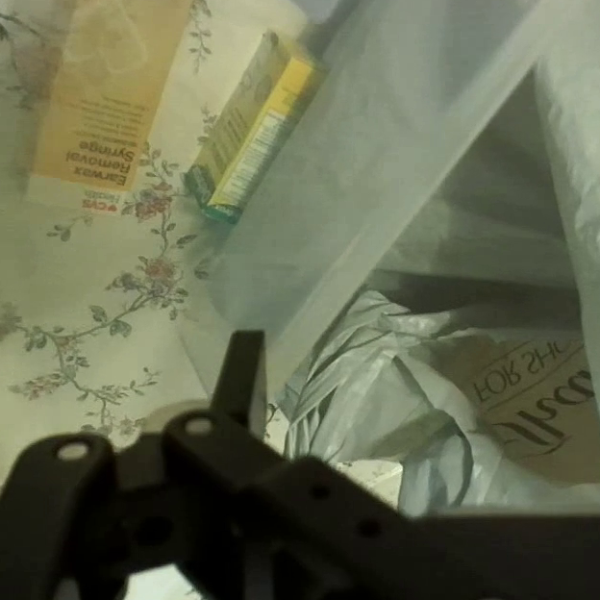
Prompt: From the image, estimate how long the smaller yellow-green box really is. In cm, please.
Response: Approx. 10.6 cm.

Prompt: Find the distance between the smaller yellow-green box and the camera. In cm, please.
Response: Approx. 37.4 cm.

